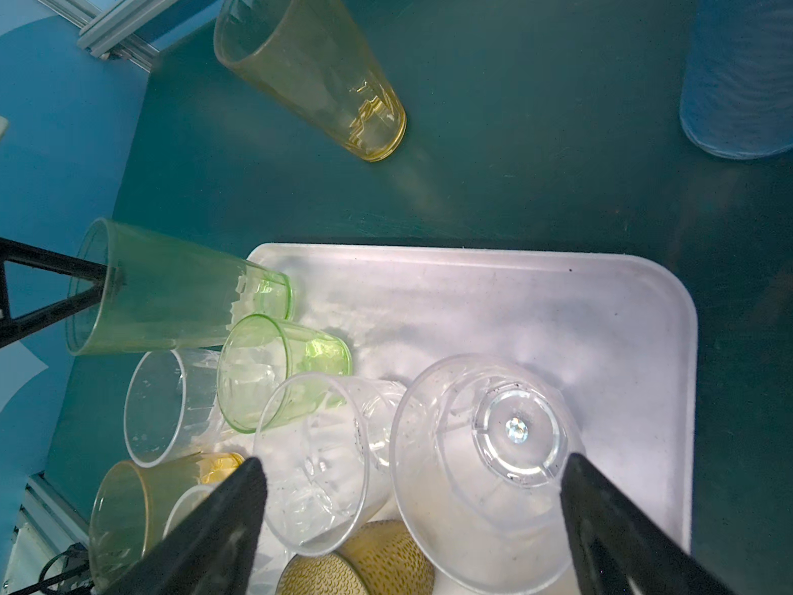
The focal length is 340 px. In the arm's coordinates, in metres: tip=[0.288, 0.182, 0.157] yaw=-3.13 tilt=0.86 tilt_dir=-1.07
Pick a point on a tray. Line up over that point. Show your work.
Tray: at (549, 315)
Spot straight below the gripper: (515, 432)
Error right in the image ≈ 0.027 m
Error up in the image ≈ 0.068 m
Image right, in the arm's axes = (cos(yaw), sin(yaw)) = (cos(-3.13), sin(-3.13)) = (-1.000, -0.012)
Image up, in the arm's axes = (-sin(yaw), cos(yaw)) = (0.012, -1.000)
Move = error right · image right + error up · image up = 0.027 · (-1.000, -0.012) + 0.068 · (0.012, -1.000) = (-0.026, -0.068) m
Target = tip + move = (0.288, 0.182) + (-0.026, -0.068) = (0.262, 0.114) m
Distance to move = √((-0.026)² + (-0.068)²) = 0.073 m
Already lined up (within 0.02 m)? 0.073 ≥ 0.02, so no
